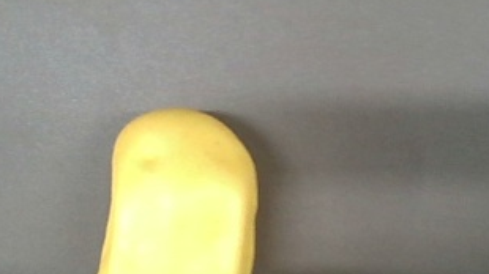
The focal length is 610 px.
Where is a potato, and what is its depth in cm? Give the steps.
Position in the image: (177, 236)
Opposite edges: (106, 233), (255, 248)
Apparent size = √((255 - 106)² + (248 - 233)²) = 150 px
Real size ≈ 4.8 cm
Distance from the camera = focal length × real size / apparent size = 610 × 4.8 / 150 = 19.5 cm
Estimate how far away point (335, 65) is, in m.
0.230
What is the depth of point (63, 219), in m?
0.241
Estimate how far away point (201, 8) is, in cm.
23.3
